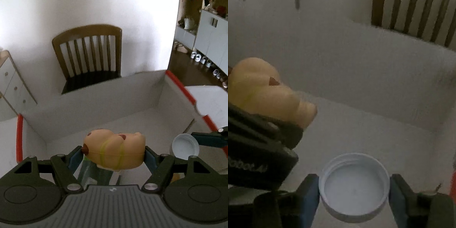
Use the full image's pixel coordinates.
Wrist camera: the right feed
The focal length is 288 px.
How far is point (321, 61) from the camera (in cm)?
28.8
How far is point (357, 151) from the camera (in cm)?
28.7
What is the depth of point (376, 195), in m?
0.136
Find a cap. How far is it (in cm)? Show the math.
Position in the image: (355, 186)
Endpoints: (354, 152), (354, 222)
Size in the image = 222 − 152 = 70 px
True size ≈ 3.6 cm
Depth = focal length × true size / size in the image = 288 × 3.6 / 70 = 14.8 cm
